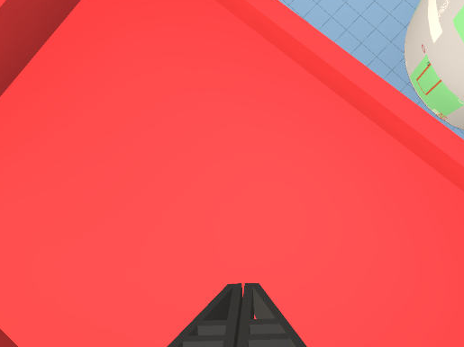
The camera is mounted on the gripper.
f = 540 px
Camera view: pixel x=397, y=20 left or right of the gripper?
Aligning the TCP with pixel x=397, y=20 requires a shift to the right.

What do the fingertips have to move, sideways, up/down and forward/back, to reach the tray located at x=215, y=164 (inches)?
Getting the fingertips onto the tray requires moving 0.6 in to the left, 0.7 in up and 2.9 in forward.

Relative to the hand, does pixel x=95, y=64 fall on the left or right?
Relative to my fingers, pixel x=95, y=64 is on my left.

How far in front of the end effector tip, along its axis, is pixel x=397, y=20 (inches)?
Moving straight along its axis, the tool tip reaches the level of pixel x=397, y=20 after 3.5 in.

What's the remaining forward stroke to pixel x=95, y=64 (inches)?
The fingertips would come level with pixel x=95, y=64 after a forward move of 3.6 in.

